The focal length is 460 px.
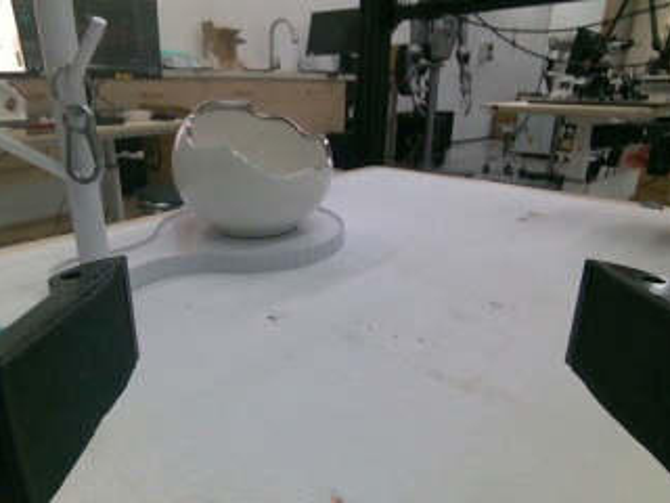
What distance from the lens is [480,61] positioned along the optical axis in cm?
428.7

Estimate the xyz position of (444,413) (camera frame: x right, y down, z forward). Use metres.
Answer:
(0.048, 0.072, 0.205)

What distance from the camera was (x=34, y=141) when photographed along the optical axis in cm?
119.4

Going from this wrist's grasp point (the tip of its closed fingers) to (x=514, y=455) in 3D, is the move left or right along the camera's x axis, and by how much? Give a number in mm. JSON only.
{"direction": "right", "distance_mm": 68}

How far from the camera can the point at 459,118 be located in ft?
14.29

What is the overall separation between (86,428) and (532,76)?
16.250 ft

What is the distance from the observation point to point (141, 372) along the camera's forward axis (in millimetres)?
224

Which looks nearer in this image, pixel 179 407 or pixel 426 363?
pixel 179 407

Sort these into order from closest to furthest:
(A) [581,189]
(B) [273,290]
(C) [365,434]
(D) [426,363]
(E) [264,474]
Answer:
(E) [264,474]
(C) [365,434]
(D) [426,363]
(B) [273,290]
(A) [581,189]

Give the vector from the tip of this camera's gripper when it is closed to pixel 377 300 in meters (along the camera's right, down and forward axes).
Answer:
(0.026, 0.026, 0.195)

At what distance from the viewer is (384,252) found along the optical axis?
15.57 inches

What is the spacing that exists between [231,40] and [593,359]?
314.0cm

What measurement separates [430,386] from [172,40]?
2.94 meters

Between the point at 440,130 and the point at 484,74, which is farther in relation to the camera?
the point at 484,74

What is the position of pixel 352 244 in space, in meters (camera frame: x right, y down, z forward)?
(0.015, -0.007, 0.412)

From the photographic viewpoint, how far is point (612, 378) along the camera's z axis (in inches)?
3.27

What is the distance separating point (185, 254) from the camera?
0.34m

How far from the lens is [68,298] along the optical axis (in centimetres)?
6.6

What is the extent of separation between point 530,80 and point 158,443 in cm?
488.2

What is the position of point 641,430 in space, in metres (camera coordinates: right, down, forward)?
(0.049, 0.029, 0.076)

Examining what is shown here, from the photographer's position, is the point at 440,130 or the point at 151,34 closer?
the point at 151,34

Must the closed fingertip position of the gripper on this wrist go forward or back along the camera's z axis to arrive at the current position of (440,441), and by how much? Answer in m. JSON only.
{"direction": "forward", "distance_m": 0.076}

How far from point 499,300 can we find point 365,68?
4.498 ft

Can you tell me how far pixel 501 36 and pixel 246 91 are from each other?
238.1 centimetres

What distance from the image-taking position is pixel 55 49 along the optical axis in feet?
0.84

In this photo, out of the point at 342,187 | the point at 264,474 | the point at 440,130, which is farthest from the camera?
the point at 440,130

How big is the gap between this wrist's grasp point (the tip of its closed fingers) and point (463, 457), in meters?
0.11
